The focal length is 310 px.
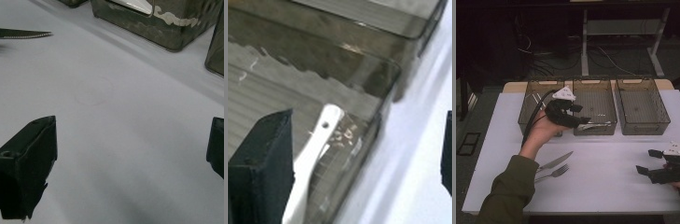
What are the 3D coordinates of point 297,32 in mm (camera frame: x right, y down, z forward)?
(-34, -64, 250)

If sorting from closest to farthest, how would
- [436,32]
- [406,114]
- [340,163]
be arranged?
[340,163], [406,114], [436,32]

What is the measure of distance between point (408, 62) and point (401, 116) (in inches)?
2.11

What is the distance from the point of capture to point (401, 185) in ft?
0.81

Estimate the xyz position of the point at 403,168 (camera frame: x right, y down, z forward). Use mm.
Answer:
(52, 47, 255)

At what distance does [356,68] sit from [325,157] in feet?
0.25

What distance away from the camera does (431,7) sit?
37.9 centimetres

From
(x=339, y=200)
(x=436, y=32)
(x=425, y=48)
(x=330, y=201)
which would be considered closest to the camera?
(x=330, y=201)

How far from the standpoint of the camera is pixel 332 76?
10.38 inches

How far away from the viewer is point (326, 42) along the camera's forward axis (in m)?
0.24

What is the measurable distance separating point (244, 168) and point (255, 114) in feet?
0.73

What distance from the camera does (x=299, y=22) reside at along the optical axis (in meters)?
0.28

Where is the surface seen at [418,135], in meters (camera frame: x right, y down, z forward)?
(0.069, 0.021, 0.276)

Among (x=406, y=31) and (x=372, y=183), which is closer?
(x=372, y=183)

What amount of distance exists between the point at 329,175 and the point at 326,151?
22 millimetres

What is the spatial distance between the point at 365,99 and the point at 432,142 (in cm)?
7.1

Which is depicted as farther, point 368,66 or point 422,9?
point 422,9

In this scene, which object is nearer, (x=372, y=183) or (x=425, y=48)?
(x=372, y=183)

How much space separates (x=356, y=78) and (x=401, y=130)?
0.217 feet

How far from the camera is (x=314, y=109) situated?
289 millimetres

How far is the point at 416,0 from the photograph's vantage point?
38.1 centimetres

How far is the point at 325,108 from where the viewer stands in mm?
278

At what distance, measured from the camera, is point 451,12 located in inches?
15.55
